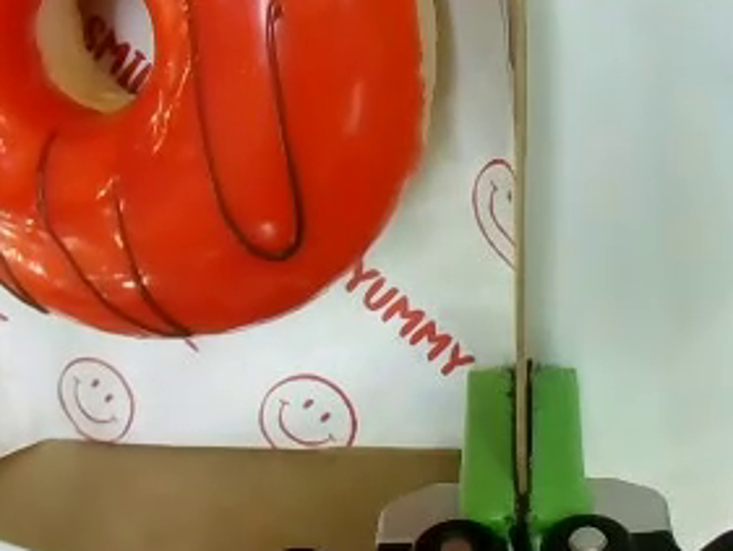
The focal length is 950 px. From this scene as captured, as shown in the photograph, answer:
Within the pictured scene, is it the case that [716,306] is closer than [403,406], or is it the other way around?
[716,306]

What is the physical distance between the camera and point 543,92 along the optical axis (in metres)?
0.138

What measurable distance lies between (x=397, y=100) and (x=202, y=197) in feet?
0.093

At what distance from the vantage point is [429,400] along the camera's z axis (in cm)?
16.6

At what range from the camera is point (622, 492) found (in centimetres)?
11.7

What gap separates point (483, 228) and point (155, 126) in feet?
0.175

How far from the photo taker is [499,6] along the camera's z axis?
0.129 meters

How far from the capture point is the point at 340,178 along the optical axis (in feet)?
0.398

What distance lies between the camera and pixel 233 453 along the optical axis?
0.180 m

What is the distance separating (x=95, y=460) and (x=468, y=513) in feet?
0.325

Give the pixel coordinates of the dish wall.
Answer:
[517, 84]

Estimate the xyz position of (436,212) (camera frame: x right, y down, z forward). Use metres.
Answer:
(0.011, -0.010, 0.148)

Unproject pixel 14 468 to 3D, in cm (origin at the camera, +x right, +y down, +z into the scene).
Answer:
(-7.3, 4.1, 18.6)

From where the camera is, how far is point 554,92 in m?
0.138

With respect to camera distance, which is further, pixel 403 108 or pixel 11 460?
pixel 11 460

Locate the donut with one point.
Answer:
[155,19]

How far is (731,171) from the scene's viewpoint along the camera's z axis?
0.134m

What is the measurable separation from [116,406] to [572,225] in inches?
3.83

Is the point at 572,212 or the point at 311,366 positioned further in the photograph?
the point at 311,366
